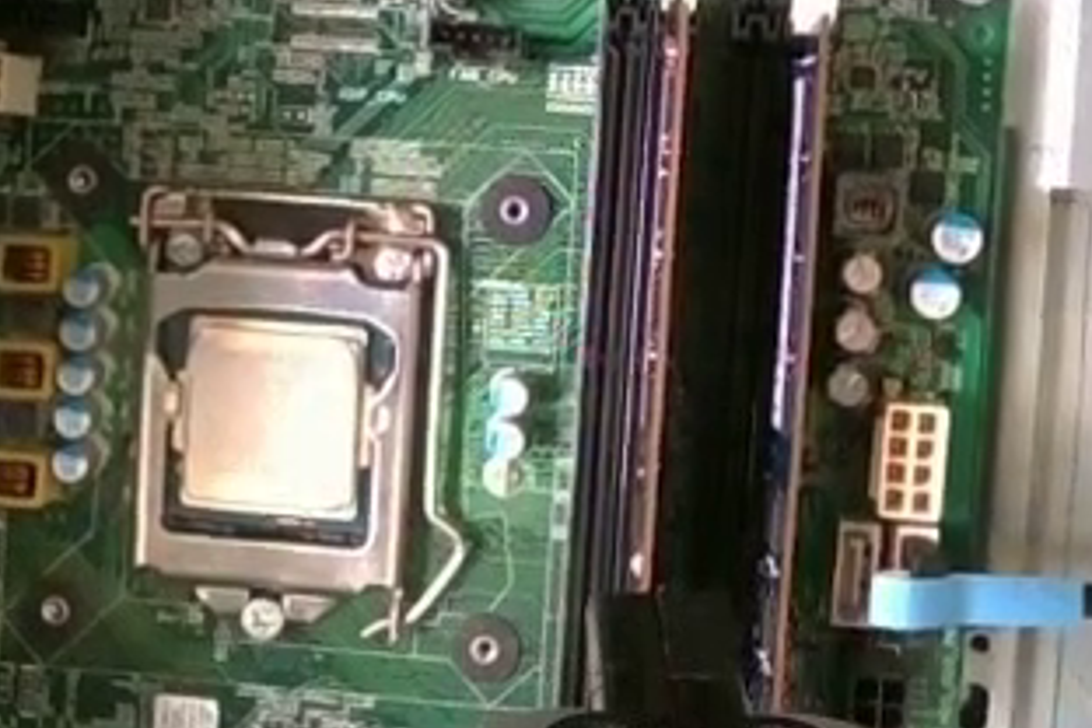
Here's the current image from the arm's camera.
What's the actual width across the processor socket near (285,453)?
A) 4.9 cm
B) 2.3 cm
C) 1.1 cm
D) 10.3 cm
A)
If I'm looking through this camera, how far away is the processor socket near (285,453)?
A) 23.3 cm
B) 38.7 cm
A)
